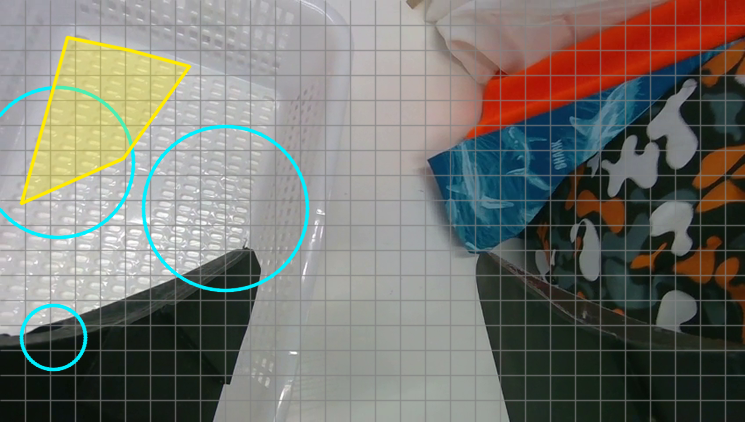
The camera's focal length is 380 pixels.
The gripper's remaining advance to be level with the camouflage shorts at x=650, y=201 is 11.4 cm.
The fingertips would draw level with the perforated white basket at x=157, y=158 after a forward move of 16.6 cm.
